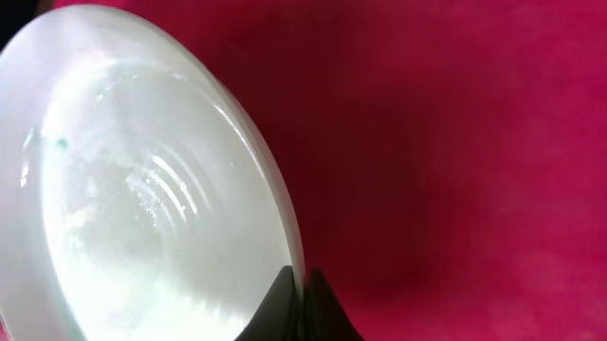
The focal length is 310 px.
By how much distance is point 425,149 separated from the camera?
118 mm

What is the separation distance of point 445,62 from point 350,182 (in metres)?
0.059

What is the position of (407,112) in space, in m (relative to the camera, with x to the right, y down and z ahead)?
(0.042, -0.023, 0.122)

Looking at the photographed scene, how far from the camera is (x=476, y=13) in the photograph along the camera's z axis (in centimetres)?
11.6

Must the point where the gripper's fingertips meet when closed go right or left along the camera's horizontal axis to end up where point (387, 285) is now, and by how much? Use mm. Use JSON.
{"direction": "right", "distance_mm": 34}

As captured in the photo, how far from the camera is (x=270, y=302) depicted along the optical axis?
70 millimetres

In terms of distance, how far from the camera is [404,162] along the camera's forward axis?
0.121 metres

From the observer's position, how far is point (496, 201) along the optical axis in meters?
0.107

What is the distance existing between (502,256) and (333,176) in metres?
0.067

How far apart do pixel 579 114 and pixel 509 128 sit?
0.019m

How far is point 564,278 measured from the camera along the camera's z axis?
97mm

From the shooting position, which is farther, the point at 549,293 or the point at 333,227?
the point at 333,227

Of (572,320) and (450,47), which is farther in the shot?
(450,47)

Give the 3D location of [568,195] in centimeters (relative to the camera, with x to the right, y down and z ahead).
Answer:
(8.7, 0.9, 9.9)

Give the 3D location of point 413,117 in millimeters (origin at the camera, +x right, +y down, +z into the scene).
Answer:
(44, -20, 121)

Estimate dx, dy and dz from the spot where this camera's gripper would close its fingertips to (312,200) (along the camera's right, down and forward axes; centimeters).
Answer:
(0.5, -2.1, 4.1)

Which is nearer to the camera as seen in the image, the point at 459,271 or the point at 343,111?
the point at 459,271

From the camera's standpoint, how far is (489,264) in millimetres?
106

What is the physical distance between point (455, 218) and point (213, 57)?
5.58 inches

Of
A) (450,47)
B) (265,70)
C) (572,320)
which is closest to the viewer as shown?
(572,320)

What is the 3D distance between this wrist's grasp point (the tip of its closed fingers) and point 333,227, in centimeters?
3.9

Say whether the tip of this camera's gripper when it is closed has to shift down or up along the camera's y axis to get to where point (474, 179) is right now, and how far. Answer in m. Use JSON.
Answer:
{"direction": "up", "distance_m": 0.031}

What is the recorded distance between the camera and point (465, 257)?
109 millimetres

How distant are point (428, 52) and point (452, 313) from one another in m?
0.099

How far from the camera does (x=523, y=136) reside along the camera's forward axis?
0.106 m

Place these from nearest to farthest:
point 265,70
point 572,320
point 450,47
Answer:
point 572,320 < point 450,47 < point 265,70
